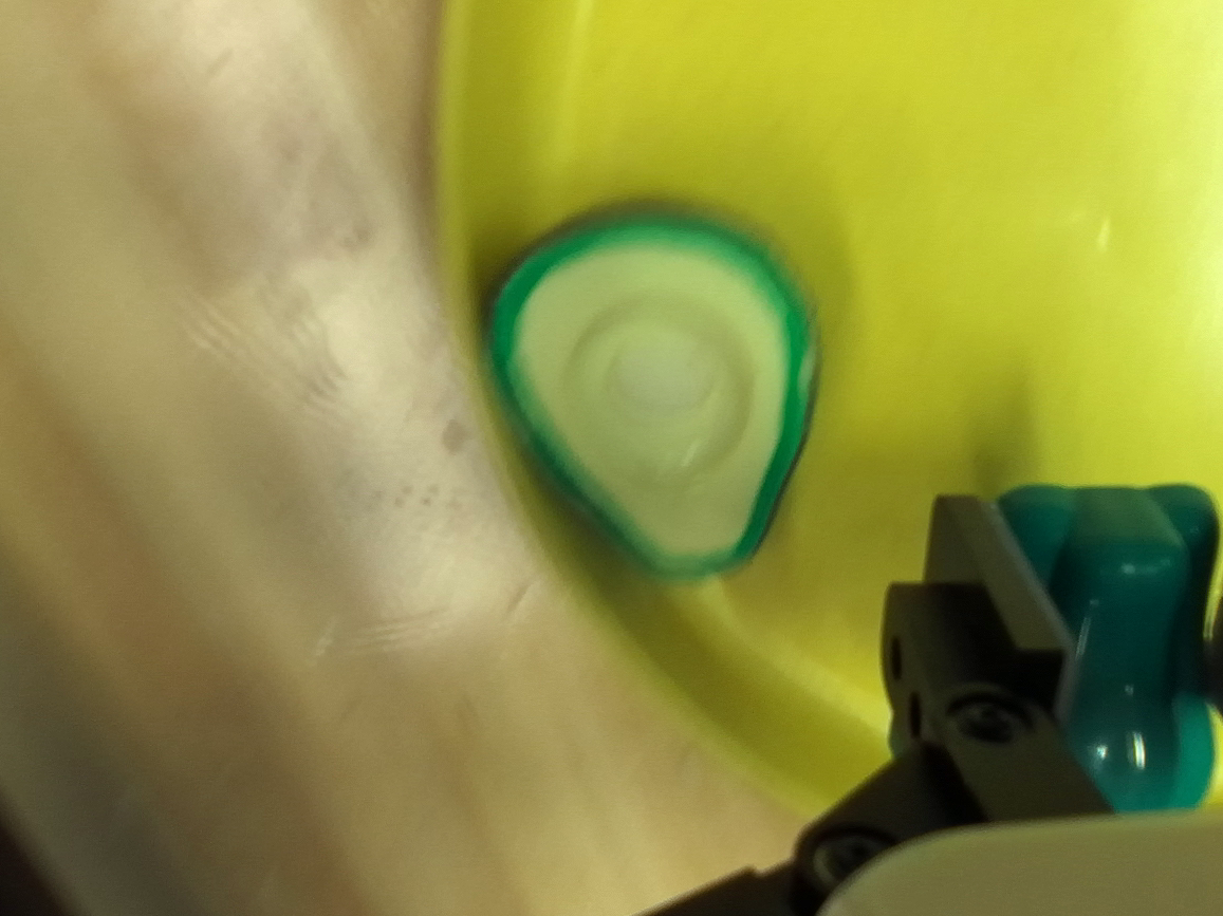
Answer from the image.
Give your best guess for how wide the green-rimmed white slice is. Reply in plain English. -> Somewhere near 5.3cm.
